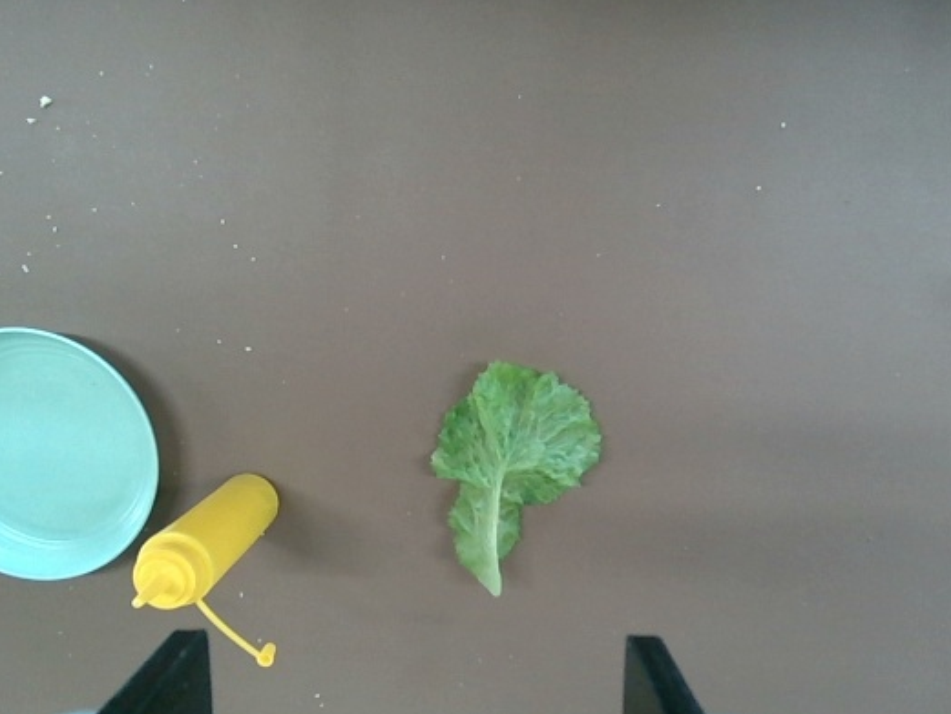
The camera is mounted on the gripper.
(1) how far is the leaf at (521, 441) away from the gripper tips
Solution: around 36.5 cm
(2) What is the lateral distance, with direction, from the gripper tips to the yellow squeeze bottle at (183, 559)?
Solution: left: 15.4 cm
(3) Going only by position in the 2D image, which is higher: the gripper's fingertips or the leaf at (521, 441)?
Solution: the leaf at (521, 441)
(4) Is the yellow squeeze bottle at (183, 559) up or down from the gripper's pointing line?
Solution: down
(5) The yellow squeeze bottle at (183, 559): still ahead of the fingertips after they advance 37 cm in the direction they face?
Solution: no
